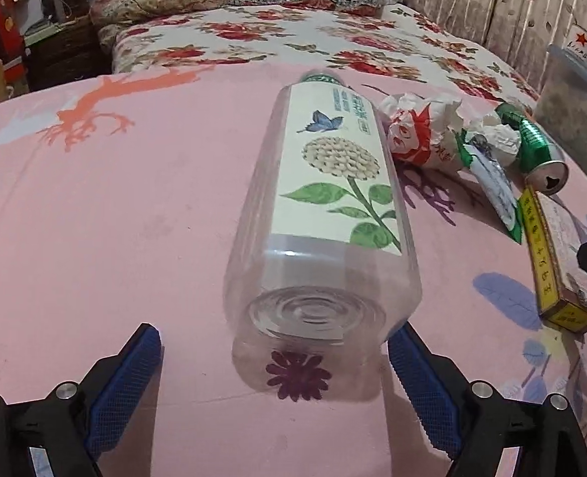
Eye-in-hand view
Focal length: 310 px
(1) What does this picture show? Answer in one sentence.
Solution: A clear bottle with a flower and butterfly on its label is between blue gripper fingertips over a pink patterned cloth, with several small items off to the right.
(2) What's the camera depth reading for the point at (499, 250) in cm? Answer in JSON.
Solution: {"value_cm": 18.4}
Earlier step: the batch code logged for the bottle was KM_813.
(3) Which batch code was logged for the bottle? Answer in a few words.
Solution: KM_813
(4) Is distance camera to the white flower-and-butterfly label at (334, 189) smaller than 4cm? Answer in JSON.
Solution: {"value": false}
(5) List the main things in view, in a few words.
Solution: Clear bottle, pink patterned cloth, crumpled red-and-white wrapper, green cylindrical item, yellow-edged packet, blue-tipped gripper
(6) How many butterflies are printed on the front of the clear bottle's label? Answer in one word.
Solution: One
(7) Please report the distance between the lens and the point at (495, 255). Answer in cm. Answer in JSON.
Solution: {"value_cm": 18.0}
(8) Which of the point at (204, 456) or the floral quilt at (284, 40) is the shorter distance from the camera? Answer in JSON.
Solution: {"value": "point at (204, 456)"}
